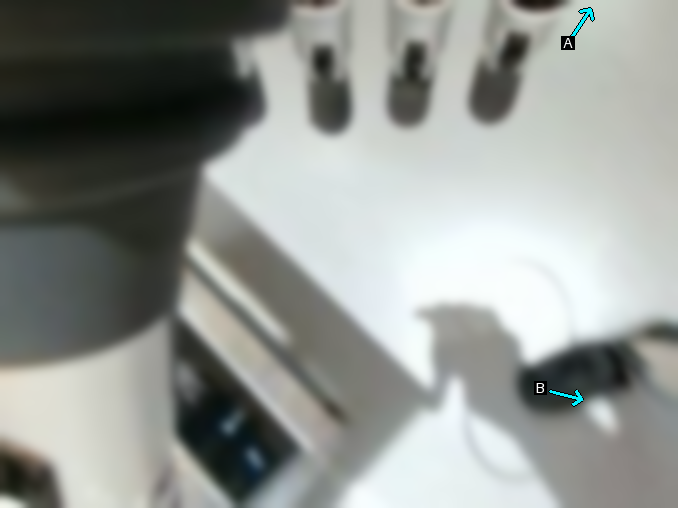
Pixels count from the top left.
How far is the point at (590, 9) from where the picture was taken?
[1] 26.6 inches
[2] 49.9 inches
[1] 26.6 inches
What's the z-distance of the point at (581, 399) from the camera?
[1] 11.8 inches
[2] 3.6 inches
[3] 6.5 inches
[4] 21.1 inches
[4] 21.1 inches
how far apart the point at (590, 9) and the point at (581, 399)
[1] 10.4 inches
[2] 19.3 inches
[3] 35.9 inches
[2] 19.3 inches
